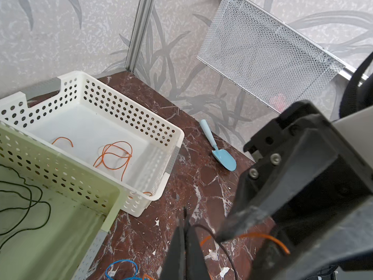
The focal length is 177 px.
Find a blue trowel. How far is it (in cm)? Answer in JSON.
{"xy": [220, 153], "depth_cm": 58.7}
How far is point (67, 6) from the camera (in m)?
0.420
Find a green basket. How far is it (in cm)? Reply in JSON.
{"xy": [43, 157], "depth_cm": 27.1}
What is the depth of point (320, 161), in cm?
9.8
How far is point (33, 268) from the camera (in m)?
0.233
